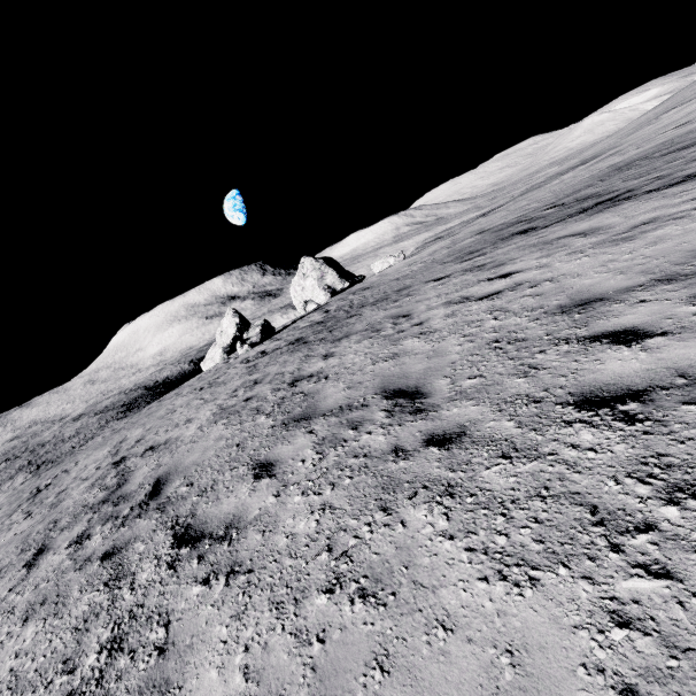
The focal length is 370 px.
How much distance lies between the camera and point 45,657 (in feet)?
10.6

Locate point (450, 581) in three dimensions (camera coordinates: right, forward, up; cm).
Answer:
(59, 210, -133)

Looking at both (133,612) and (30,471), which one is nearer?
(133,612)

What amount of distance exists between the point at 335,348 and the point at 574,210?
26.0 ft

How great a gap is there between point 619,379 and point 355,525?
2424 mm

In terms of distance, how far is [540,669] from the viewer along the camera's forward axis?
61.6 inches

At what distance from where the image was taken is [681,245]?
4.63 metres

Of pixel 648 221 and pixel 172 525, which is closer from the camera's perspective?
pixel 172 525

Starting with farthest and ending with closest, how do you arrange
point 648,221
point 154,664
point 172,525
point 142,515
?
point 648,221
point 142,515
point 172,525
point 154,664

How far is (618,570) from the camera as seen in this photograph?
5.73ft

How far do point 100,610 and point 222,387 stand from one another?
8.83 m

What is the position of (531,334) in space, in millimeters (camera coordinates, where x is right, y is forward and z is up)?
(2229, 4419, 160)

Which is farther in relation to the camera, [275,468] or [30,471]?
[30,471]

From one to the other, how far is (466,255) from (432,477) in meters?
10.7

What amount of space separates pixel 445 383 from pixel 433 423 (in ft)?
2.75

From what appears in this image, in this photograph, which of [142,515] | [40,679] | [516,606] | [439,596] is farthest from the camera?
[142,515]

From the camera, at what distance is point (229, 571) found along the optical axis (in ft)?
10.1

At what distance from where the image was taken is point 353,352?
7684mm

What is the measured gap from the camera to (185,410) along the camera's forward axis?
450 inches

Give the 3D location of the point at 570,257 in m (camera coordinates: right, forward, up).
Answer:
(3.90, 6.35, 1.58)

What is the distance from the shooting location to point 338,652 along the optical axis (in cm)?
204

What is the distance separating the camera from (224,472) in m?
5.02

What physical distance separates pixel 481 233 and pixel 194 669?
1706 cm
